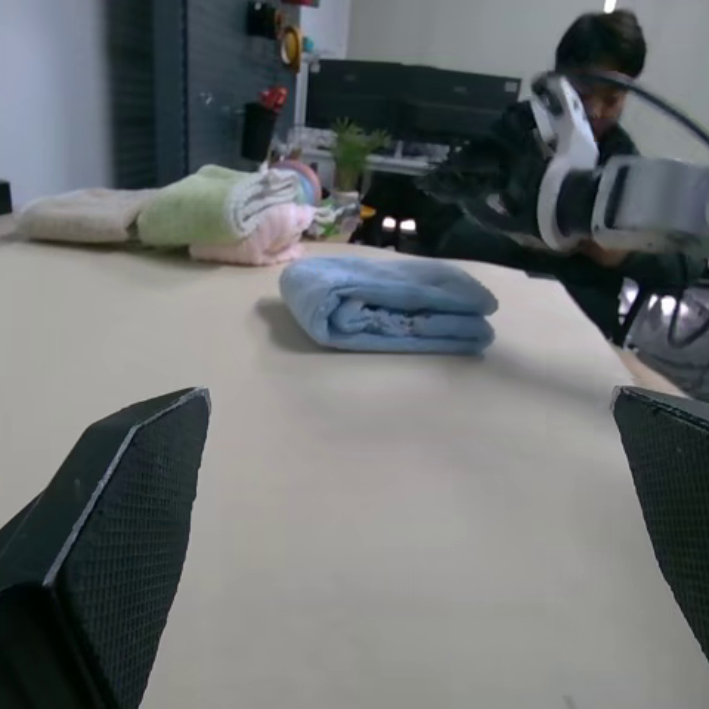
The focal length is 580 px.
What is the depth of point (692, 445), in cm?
7.9
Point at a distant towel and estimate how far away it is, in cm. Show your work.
Location: (392, 302)
Opposite edges: (283, 301), (497, 309)
Span in the image = sqrt((497 - 283)^2 + (309 - 301)^2) = 214 px
Actual span ≈ 16.8 cm
Distance from the camera = focal length * actual span / span in the image = 580 * 16.8 / 214 = 45.5 cm
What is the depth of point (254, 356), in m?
0.391
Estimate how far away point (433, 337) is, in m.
0.436
